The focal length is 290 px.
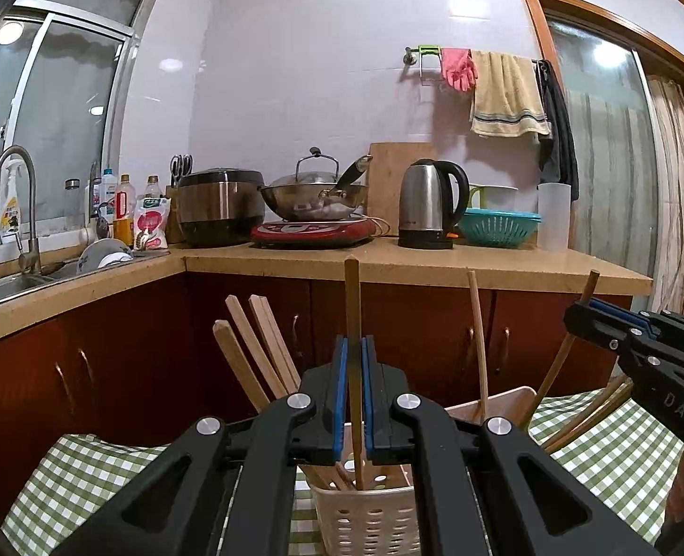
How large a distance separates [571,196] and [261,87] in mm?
1359

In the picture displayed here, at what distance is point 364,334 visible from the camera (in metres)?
0.58

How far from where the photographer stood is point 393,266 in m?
0.52

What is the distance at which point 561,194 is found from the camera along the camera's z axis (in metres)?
0.66

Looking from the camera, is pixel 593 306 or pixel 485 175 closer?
pixel 593 306

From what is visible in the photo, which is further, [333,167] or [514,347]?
[333,167]

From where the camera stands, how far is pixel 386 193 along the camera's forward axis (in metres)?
1.01

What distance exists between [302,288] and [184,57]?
1482 millimetres

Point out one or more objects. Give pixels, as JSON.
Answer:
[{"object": "checked counter cloth", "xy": [86, 483]}, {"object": "perforated basket", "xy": [369, 530]}]

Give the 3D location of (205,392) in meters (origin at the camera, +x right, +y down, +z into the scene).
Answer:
(-0.407, 0.340, 0.747)

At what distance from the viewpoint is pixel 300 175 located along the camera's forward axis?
2.296ft

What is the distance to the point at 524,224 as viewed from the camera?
68.8 cm

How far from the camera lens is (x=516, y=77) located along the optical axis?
2.354ft

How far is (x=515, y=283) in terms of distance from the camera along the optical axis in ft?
1.51

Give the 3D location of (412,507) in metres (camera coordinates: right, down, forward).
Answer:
(0.041, 0.141, 0.132)

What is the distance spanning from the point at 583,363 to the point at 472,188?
59.1cm

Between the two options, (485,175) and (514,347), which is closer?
(514,347)

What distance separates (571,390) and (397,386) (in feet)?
2.23
